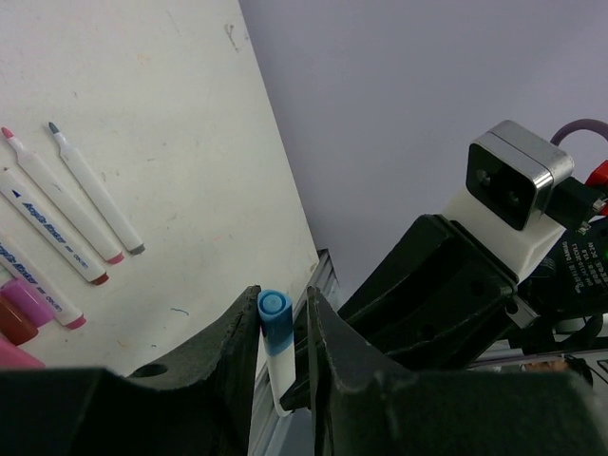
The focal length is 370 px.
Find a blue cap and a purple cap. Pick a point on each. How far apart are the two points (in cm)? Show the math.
Blue cap: pixel (273, 303), depth ≈ 13.4 cm
Purple cap: pixel (15, 290), depth ≈ 20.5 cm
Gap in the image plane ≈ 15.2 cm
Depth gap = 20.5 - 13.4 = 7.1 cm
Straight-line distance = sqrt(gap in the image plane^2 + depth gap^2) = sqrt(15.2^2 + 7.1^2) = 16.8 cm
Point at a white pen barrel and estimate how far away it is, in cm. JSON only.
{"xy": [49, 227], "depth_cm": 23.2}
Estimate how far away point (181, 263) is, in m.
0.359
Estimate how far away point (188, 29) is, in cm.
46.7
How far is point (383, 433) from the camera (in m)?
0.042
